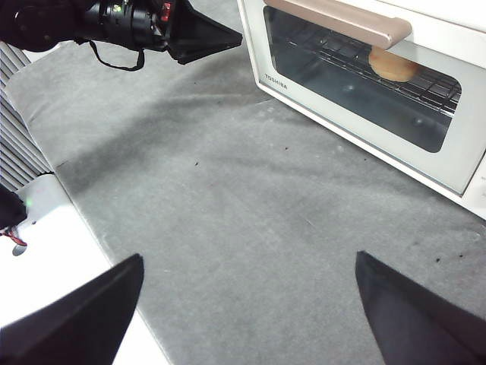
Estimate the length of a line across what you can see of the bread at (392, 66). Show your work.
True size: about 4.9 cm
Endpoints: (368, 57), (413, 75)
Apparent size = sqrt((413 - 368)^2 + (75 - 57)^2) = 48 px
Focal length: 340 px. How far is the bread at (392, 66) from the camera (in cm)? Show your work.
Distance = focal length * true size / apparent size = 340 * 4.9 / 48 = 34.7 cm
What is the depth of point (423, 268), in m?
0.333
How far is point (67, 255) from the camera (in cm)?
42.0
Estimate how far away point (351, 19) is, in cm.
26.2
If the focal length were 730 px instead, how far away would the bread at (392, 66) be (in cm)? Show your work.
Distance = focal length * true size / apparent size = 730 * 4.9 / 48 = 74.5 cm
